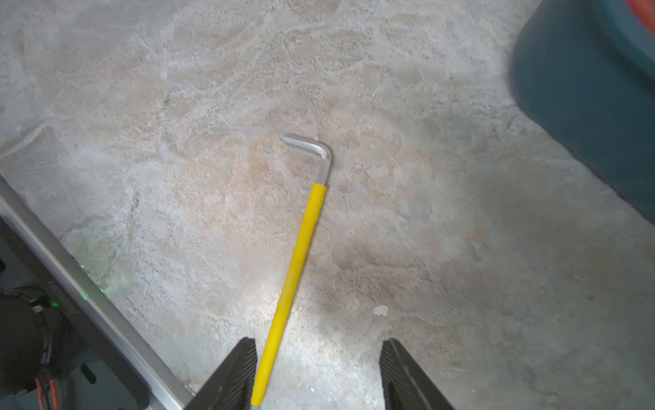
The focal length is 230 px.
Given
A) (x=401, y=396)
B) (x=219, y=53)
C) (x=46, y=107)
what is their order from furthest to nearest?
(x=46, y=107) > (x=219, y=53) > (x=401, y=396)

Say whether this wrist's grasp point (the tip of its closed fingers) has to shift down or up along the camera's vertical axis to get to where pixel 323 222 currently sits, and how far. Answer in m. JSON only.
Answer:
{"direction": "up", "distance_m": 0.046}

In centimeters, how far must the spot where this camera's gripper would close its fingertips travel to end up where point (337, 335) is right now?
6.4

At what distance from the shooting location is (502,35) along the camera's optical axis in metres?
0.148

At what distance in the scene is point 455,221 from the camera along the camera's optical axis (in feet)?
0.482

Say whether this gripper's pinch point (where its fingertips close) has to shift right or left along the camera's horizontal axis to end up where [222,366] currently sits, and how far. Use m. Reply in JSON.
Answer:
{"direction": "left", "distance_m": 0.032}

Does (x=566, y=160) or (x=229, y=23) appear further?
(x=229, y=23)

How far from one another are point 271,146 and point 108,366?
18.8 centimetres

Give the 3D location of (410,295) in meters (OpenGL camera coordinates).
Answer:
(0.060, -0.048, -0.148)

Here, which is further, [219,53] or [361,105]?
[219,53]

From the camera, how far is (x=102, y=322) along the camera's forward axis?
0.583 ft

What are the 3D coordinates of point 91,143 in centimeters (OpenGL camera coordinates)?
(-19.1, 5.7, -19.3)

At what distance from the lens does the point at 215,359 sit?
165 millimetres

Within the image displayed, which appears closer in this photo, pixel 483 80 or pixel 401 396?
pixel 401 396

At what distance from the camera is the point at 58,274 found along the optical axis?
18.5 centimetres

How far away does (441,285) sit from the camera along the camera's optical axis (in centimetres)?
14.6

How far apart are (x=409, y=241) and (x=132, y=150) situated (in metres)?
0.224

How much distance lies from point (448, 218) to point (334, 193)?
7.5cm

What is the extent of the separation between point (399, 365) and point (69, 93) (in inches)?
12.21

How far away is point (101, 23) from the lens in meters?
0.200

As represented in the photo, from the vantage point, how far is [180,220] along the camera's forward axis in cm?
17.6

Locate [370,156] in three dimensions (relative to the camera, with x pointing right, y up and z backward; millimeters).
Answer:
(36, 38, -158)

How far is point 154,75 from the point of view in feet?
0.619

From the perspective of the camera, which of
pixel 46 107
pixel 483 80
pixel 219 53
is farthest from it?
pixel 46 107

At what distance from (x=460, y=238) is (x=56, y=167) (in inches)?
12.76

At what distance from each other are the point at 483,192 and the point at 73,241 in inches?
12.29

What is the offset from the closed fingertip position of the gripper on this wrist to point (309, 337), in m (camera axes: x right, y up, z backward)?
(-0.007, -0.026, -0.061)
